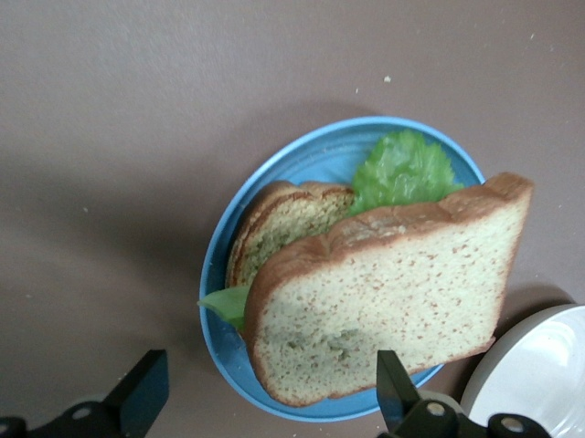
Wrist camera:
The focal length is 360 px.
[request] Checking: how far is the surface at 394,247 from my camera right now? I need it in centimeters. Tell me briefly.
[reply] From the viewpoint of this photo, the surface at 394,247 is 14.6 centimeters away.
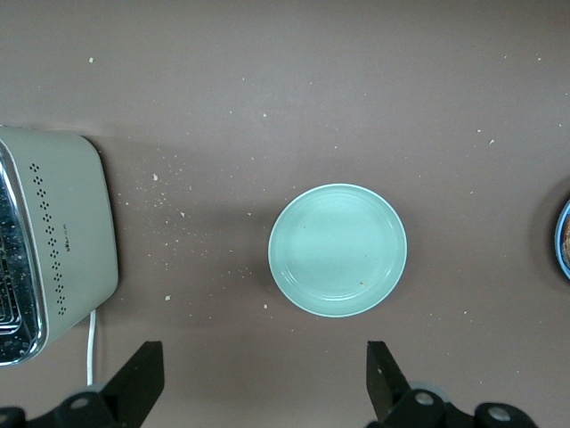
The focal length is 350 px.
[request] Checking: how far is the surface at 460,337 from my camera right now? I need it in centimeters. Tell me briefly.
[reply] From the viewpoint of this photo, the surface at 460,337 is 54.5 centimeters away.
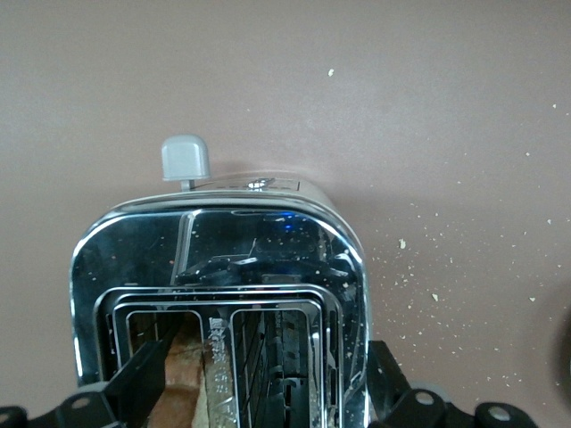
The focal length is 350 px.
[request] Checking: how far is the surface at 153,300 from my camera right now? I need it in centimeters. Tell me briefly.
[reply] From the viewpoint of this photo, the surface at 153,300 is 16.3 centimeters away.
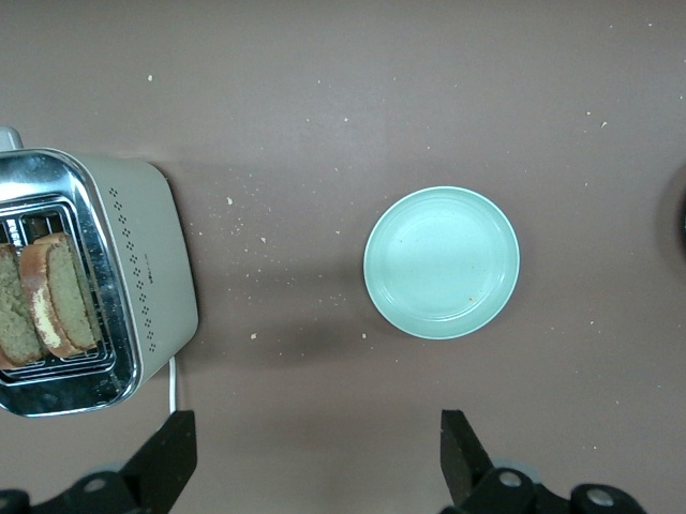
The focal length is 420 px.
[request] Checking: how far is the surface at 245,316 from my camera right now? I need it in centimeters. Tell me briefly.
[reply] From the viewpoint of this photo, the surface at 245,316 is 56.5 centimeters away.
